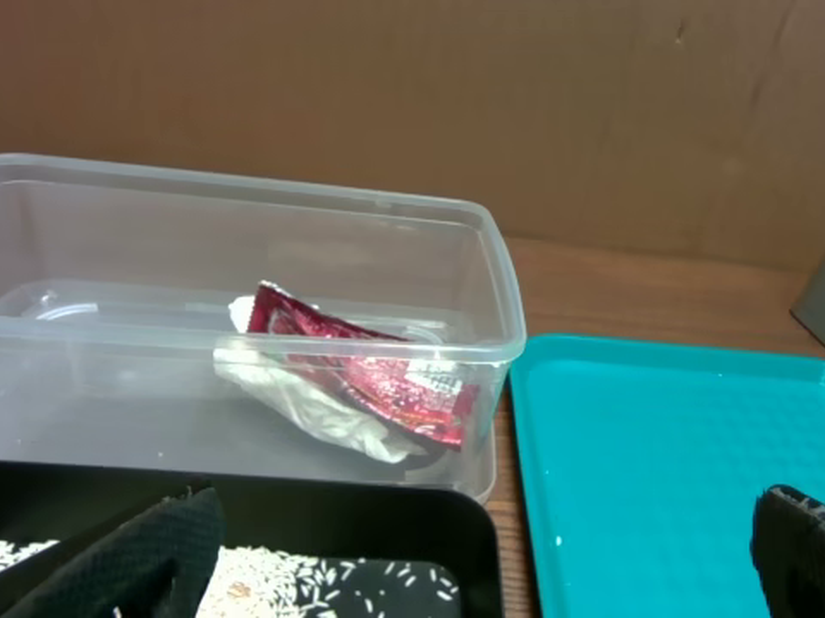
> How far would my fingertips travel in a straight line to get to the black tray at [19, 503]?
9.7 inches
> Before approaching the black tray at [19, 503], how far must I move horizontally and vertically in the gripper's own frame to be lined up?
left by 7.8 inches; down by 4.1 inches
